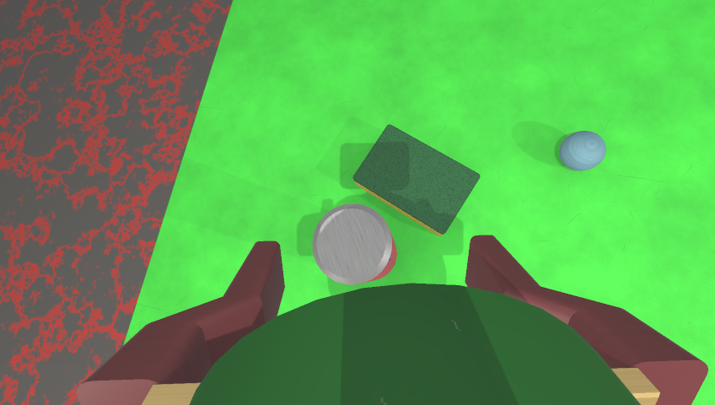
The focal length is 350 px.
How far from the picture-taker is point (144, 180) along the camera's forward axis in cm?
133.0

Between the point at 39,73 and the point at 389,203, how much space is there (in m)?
1.882

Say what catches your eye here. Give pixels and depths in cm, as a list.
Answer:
- can (353, 245): 22.6 cm
- ball (583, 150): 31.5 cm
- sponge (416, 180): 34.0 cm

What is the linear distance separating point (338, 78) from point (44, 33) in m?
1.860

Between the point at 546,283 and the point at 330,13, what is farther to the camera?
the point at 330,13

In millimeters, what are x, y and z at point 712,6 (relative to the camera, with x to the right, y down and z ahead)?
(362, -200, 360)

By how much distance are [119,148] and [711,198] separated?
5.404 ft

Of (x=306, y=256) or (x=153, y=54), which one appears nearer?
(x=306, y=256)

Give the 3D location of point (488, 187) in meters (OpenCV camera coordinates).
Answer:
(0.132, -0.015, 0.354)

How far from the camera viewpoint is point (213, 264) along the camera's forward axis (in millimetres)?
377

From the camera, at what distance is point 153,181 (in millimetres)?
1325

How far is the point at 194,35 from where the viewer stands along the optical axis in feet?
4.691

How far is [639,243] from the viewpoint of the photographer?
326 millimetres

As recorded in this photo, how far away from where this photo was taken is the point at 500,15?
15.30 inches

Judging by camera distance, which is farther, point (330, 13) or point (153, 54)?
point (153, 54)

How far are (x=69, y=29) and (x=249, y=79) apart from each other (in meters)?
1.684

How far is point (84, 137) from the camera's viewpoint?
140.5 cm

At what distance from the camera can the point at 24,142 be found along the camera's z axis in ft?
4.723
